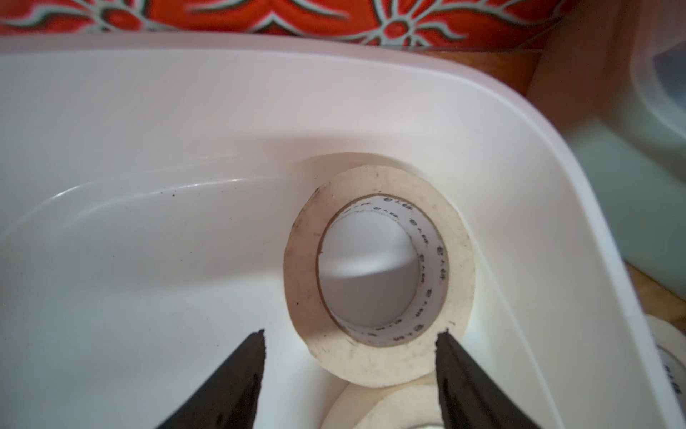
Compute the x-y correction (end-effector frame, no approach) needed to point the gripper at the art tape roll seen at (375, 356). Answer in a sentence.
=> Lining the jaws up with the art tape roll seen at (375, 356) requires a translation of 1.5 cm to the right and 3.7 cm down.
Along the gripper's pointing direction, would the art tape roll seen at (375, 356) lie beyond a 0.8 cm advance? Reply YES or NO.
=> YES
